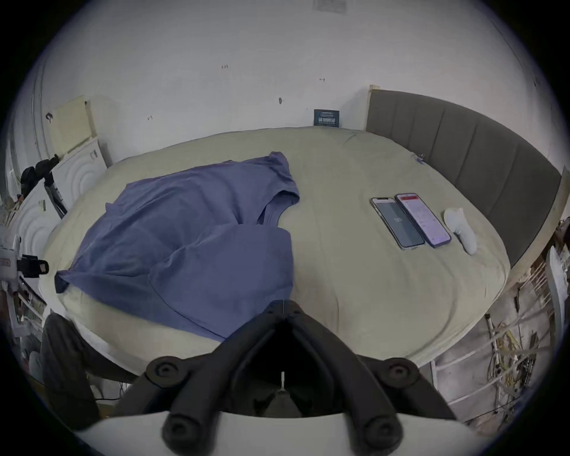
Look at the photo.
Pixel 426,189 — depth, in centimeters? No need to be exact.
37

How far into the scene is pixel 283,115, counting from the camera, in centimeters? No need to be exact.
95

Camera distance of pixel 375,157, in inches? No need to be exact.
20

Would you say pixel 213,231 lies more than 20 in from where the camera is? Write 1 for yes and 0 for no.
0

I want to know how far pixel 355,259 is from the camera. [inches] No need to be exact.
10

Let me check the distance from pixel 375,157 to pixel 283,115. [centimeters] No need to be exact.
74

